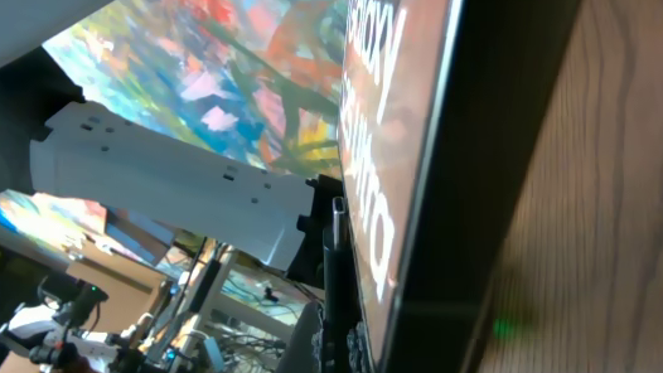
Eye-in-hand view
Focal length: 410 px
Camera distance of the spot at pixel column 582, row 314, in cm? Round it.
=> About 28 cm.
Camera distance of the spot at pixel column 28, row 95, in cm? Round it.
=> About 27 cm.
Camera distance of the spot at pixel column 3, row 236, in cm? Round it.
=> About 438 cm.
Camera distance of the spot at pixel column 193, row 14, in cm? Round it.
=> About 95 cm.
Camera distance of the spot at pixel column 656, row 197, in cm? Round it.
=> About 27 cm.
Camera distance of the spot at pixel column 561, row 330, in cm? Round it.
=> About 28 cm.
